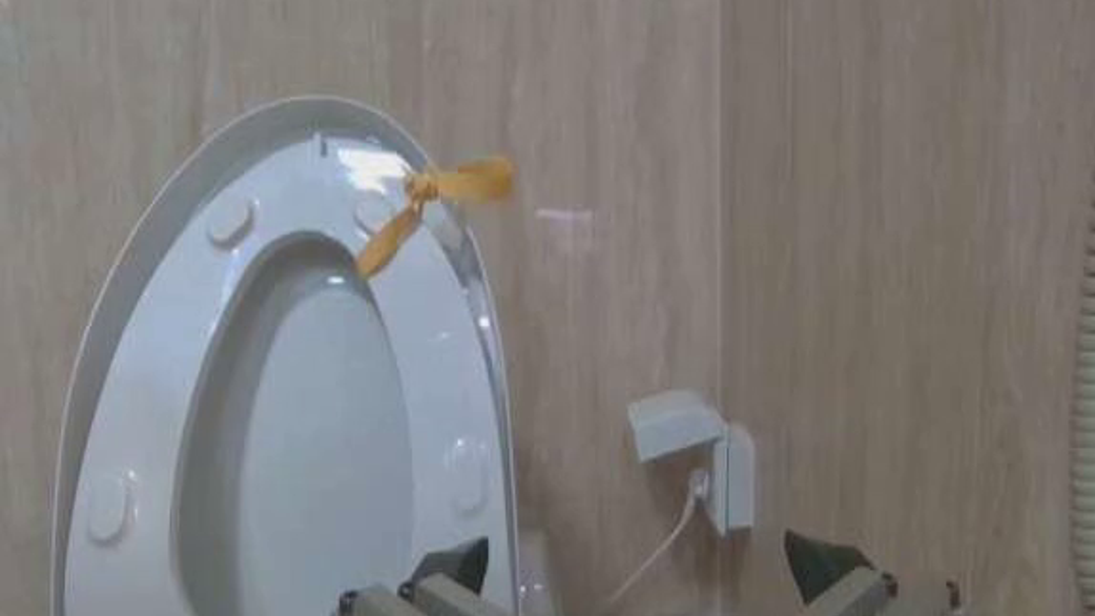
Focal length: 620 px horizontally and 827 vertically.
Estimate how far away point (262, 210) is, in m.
0.574
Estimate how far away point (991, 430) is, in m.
0.368
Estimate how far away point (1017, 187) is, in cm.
34.8
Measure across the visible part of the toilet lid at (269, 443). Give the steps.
True span ~ 37.9 cm
Opposite edges: (61, 443), (508, 443)
Span in pixels = 508 - 61 = 447 px
